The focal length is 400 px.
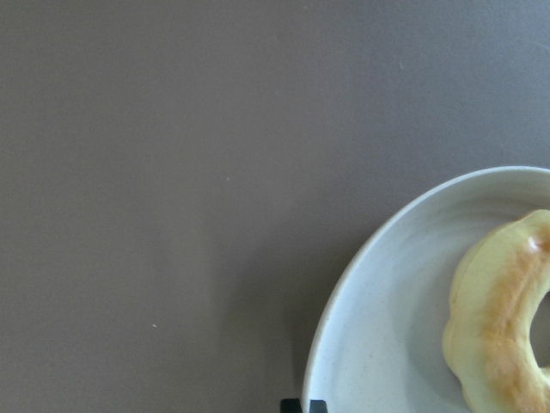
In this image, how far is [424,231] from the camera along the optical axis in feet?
0.604

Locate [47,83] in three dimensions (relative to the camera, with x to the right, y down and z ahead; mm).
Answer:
(-94, -52, 164)

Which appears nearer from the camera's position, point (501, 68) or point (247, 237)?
point (247, 237)

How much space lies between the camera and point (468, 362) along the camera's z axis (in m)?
0.173

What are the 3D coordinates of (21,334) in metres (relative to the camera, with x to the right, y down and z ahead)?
(-0.101, 0.050, 0.159)

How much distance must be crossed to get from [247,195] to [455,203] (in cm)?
9.6

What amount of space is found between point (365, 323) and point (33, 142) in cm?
15.9

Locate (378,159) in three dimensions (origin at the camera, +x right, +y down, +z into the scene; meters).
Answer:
(0.052, -0.025, 0.200)

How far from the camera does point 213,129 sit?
0.180 m

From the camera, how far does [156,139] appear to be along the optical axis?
0.571ft

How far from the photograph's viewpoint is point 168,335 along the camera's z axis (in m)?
0.172

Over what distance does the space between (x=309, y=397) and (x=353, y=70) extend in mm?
153

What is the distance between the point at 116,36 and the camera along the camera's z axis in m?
0.171

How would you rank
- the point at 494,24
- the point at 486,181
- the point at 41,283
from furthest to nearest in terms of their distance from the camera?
the point at 494,24 > the point at 486,181 > the point at 41,283

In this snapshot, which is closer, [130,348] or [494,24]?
[130,348]

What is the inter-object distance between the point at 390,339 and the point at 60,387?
141mm

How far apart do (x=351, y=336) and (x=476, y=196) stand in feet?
0.285

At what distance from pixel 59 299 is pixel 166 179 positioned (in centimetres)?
6.5

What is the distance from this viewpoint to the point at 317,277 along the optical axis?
18.9 centimetres

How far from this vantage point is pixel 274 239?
0.608 ft

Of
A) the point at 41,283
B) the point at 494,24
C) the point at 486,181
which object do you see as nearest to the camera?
the point at 41,283

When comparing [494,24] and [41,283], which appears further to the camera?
[494,24]

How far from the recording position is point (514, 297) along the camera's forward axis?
171 mm
